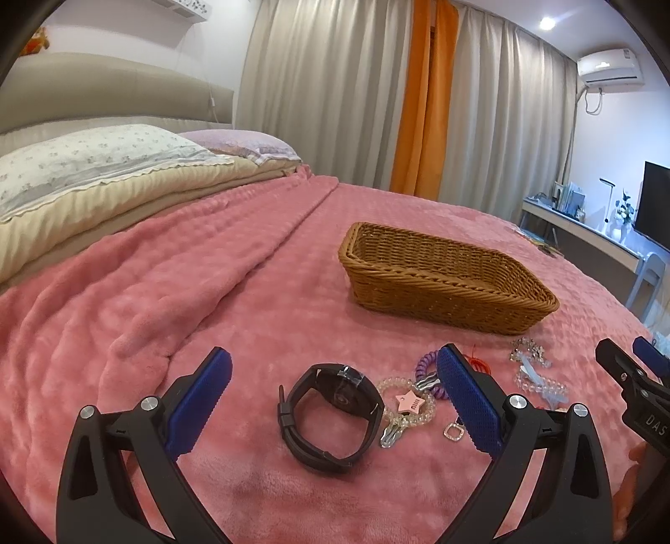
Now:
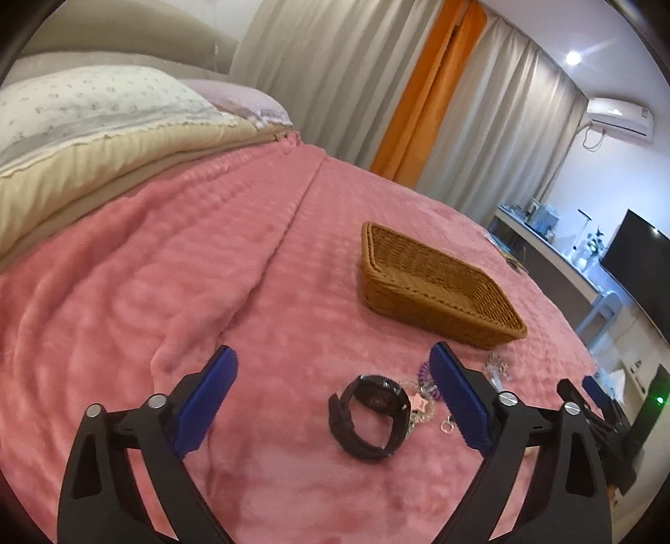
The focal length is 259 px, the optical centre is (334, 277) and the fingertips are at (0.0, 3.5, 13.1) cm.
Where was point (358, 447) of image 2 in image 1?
[304, 454]
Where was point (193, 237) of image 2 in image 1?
[182, 260]
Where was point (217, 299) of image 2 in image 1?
[180, 300]
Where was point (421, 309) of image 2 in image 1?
[418, 296]
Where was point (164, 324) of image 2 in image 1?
[129, 322]
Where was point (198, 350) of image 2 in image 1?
[156, 344]
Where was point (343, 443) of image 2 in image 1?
[290, 448]
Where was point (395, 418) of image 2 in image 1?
[370, 421]
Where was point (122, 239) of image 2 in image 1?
[116, 264]
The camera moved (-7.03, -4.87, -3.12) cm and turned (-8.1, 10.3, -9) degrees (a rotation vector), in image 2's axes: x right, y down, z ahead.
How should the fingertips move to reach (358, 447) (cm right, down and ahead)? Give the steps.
In image 1: (304, 454)
Lens distortion: too large to triangulate
Depth by eye ≈ 15.3 cm
Right of the camera ≈ 1.7 cm
Down from the camera ≈ 12.1 cm
Offset = (right, down, depth) − fingertips = (1.7, 12.1, 15.3) − (0.0, 3.5, 13.1) = (1.7, 8.6, 2.2) cm
Would the fingertips close on that exact spot? no
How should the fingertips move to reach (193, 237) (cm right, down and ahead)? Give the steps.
In image 1: (182, 260)
Lens distortion: too large to triangulate
Depth by eye ≈ 28.5 cm
Right of the camera ≈ -17.6 cm
Down from the camera ≈ -4.9 cm
Offset = (right, down, depth) − fingertips = (-17.6, -4.9, 28.5) − (0.0, 3.5, 13.1) = (-17.6, -8.4, 15.4) cm
Would the fingertips close on that exact spot? no
